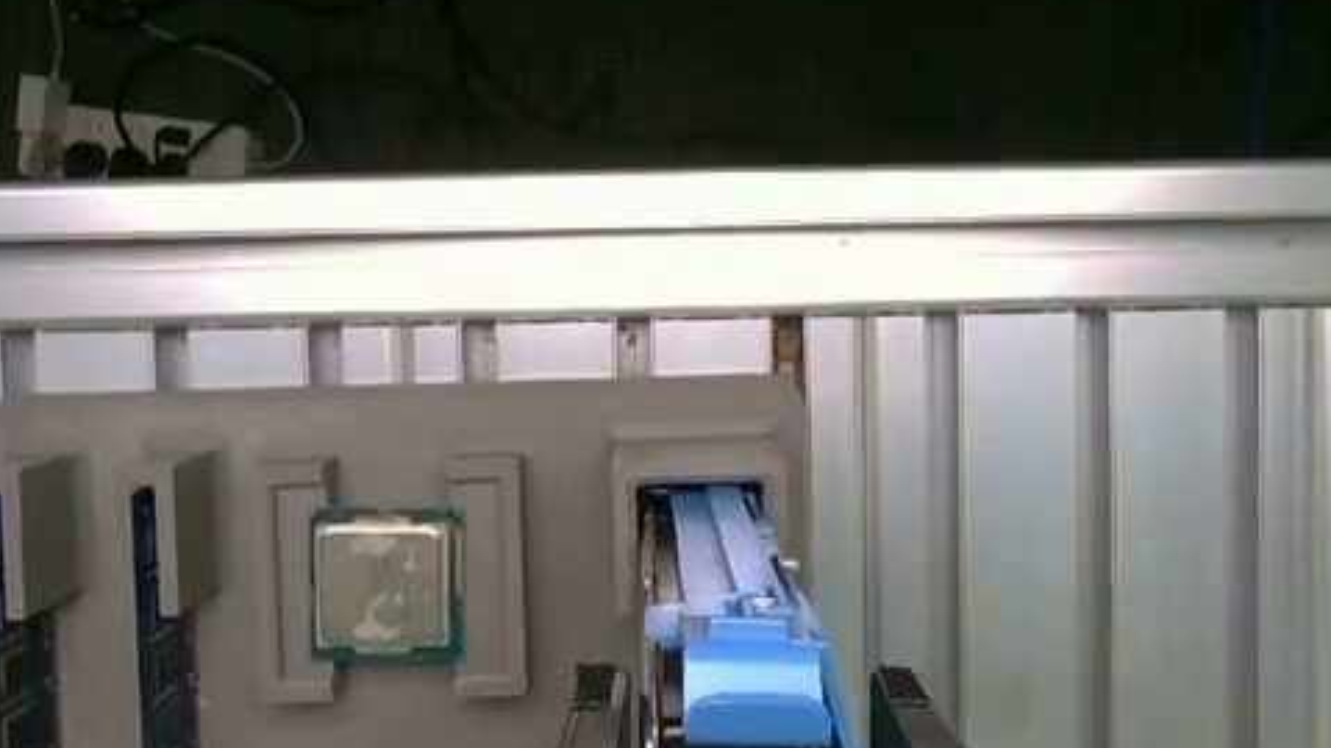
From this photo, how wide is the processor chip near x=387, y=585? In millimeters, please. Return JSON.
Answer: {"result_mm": 36}
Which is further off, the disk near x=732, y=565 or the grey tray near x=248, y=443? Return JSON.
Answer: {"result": "grey tray"}
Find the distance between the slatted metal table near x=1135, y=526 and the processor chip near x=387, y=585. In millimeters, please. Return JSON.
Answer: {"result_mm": 191}
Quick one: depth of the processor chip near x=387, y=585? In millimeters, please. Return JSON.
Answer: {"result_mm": 264}
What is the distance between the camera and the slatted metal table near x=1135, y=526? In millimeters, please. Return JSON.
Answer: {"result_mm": 288}
